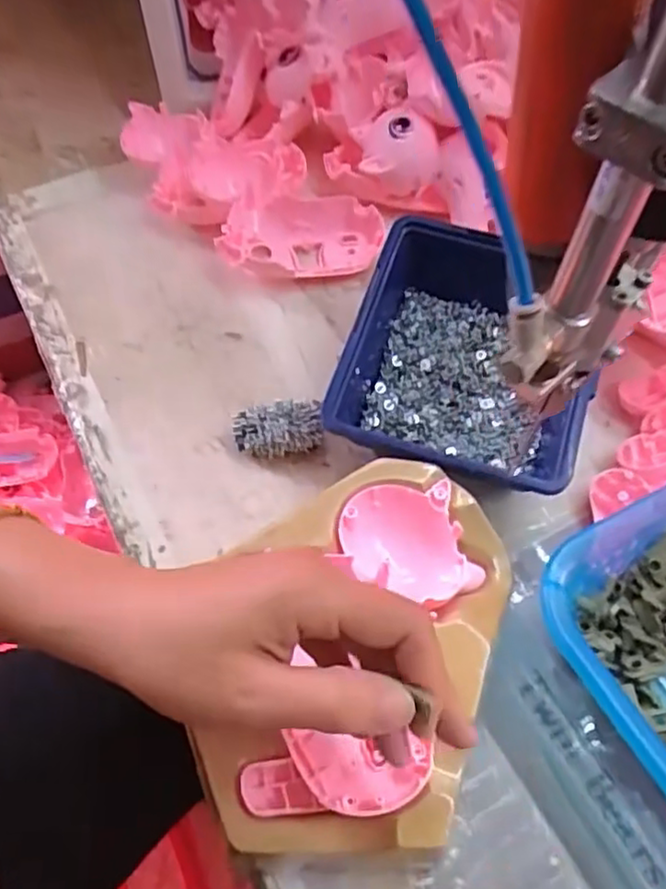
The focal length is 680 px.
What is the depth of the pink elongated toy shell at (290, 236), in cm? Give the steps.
Endpoints: (216, 237), (385, 236)
True size ≈ 12.9 cm
Size in pixels = √((385 - 216)² + (237 - 236)²) = 169 px
Depth = focal length × true size / size in pixels = 680 × 12.9 / 169 = 51.9 cm
